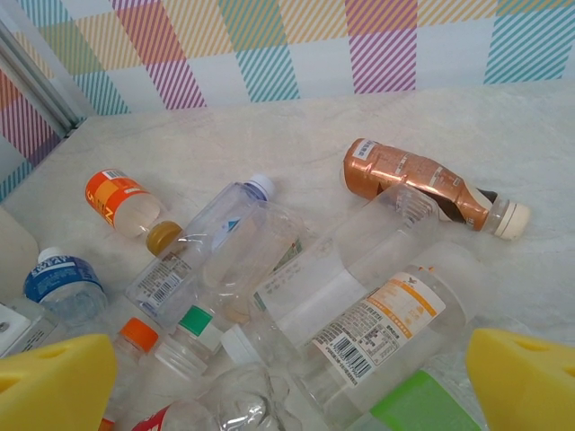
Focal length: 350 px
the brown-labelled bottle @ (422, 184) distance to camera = 30.8 centimeters
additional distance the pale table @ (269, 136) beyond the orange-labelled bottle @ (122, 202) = 11.4 centimeters
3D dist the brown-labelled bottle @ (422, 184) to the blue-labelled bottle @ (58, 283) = 34.5 centimeters
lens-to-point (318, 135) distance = 47.7 centimeters
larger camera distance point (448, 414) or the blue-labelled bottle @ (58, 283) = The blue-labelled bottle @ (58, 283)
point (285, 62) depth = 53.0 centimeters
